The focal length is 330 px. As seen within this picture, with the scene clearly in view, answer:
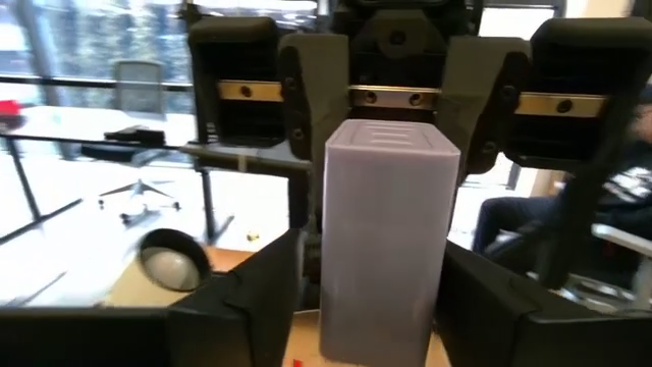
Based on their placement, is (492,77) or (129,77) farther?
(129,77)

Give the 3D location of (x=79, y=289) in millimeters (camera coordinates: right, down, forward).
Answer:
(-1402, 576, 1835)

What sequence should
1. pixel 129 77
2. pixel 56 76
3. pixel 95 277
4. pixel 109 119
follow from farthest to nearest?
pixel 56 76 > pixel 129 77 > pixel 109 119 > pixel 95 277

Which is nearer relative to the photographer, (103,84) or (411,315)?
(411,315)

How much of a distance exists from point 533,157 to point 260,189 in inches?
116.41

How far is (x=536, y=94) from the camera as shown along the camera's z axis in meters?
0.145

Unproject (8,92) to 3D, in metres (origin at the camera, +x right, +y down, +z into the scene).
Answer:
(-3.212, -0.946, 3.278)

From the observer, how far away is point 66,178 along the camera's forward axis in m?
3.056

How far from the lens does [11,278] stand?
188.2 centimetres

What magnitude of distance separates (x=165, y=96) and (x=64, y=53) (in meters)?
1.476

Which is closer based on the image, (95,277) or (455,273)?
(455,273)

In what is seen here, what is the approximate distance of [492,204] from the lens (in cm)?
160.8

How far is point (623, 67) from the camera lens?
0.431 feet

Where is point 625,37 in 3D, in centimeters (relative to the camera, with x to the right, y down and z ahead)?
(11.2, -5.6, 12.3)

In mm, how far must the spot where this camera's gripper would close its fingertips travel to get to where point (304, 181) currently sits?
810

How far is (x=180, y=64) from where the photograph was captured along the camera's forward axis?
316.0cm

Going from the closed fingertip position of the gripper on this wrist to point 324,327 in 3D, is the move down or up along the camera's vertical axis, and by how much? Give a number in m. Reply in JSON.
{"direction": "down", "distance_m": 0.019}

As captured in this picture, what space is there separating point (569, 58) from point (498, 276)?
0.116m

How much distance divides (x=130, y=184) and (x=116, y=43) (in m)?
1.376

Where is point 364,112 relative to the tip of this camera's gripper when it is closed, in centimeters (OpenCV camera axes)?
(0.6, -5.3, 4.0)

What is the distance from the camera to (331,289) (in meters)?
0.083

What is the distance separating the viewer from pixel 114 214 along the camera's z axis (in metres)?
2.623

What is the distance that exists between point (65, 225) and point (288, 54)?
3018 mm

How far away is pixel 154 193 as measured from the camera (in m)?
2.839

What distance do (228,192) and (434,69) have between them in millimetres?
2509

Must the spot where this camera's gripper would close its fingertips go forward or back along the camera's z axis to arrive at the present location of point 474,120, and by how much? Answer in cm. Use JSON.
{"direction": "forward", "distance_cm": 2.4}

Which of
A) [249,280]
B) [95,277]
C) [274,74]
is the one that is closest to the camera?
[249,280]
